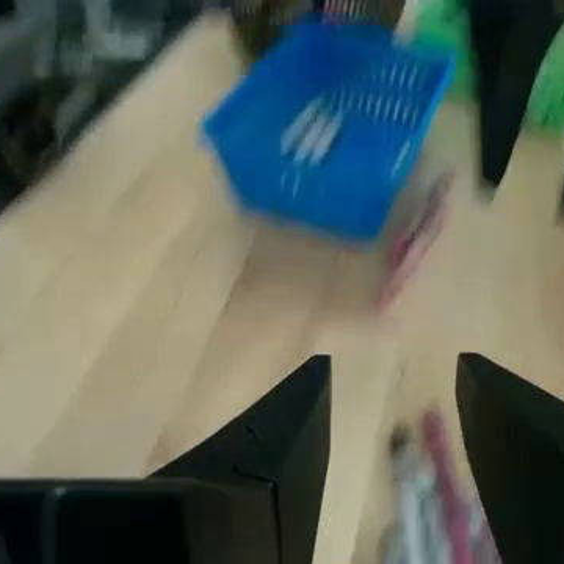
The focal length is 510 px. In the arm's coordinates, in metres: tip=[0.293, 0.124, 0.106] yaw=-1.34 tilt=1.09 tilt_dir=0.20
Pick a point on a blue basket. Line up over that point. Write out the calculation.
Blue basket: pixel (375, 80)
Going straight down, the gripper lands at: (360, 536)
Gap right in the image ≈ 0.009 m
Gap up in the image ≈ 0.301 m
Image right, in the arm's axes = (cos(yaw), sin(yaw)) = (cos(-1.34), sin(-1.34)) = (0.229, -0.973)
Image up, in the arm's axes = (-sin(yaw), cos(yaw)) = (0.973, 0.229)
Move = gap right * image right + gap up * image up = 0.009 * (0.229, -0.973) + 0.301 * (0.973, 0.229) = (0.295, 0.060) m
New position = tip + move = (0.293, 0.124) + (0.295, 0.060) = (0.588, 0.184) m
Length of the move = sqrt(0.295^2 + 0.060^2) = 0.301 m
Lined up to begin with (within 0.02 m)? 0.301 >= 0.02, so no
